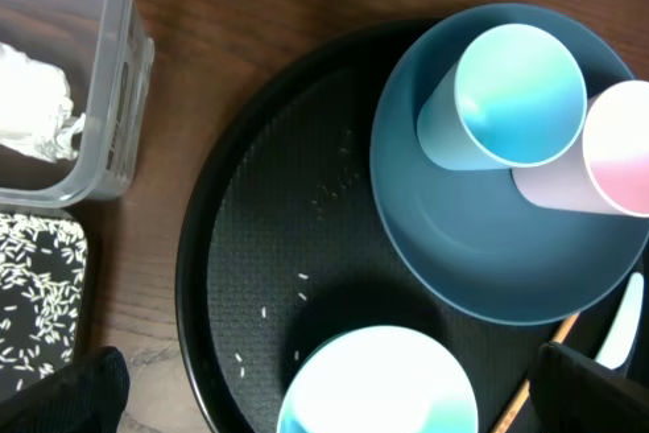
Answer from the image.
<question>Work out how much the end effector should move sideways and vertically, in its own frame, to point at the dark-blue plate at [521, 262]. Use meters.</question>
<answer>Right by 0.136 meters, then down by 0.091 meters</answer>
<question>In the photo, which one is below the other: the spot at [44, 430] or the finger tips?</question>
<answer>The spot at [44, 430]</answer>
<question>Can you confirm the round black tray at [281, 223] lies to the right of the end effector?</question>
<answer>No</answer>
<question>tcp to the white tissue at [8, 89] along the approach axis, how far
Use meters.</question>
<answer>0.170 meters</answer>
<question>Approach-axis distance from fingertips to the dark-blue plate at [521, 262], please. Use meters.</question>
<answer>0.188 meters</answer>
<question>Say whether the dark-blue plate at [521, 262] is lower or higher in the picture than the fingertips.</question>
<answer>Higher</answer>
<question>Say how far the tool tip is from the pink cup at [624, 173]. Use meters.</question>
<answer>0.235 meters</answer>
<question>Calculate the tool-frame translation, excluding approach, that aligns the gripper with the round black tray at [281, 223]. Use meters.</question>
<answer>Left by 0.032 meters, then down by 0.057 meters</answer>
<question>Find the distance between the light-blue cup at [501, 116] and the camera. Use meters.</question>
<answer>0.275 meters</answer>
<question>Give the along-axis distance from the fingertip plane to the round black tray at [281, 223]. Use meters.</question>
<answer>0.182 meters</answer>
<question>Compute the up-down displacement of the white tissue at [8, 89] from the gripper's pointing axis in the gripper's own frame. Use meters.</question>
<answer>Up by 0.032 meters</answer>
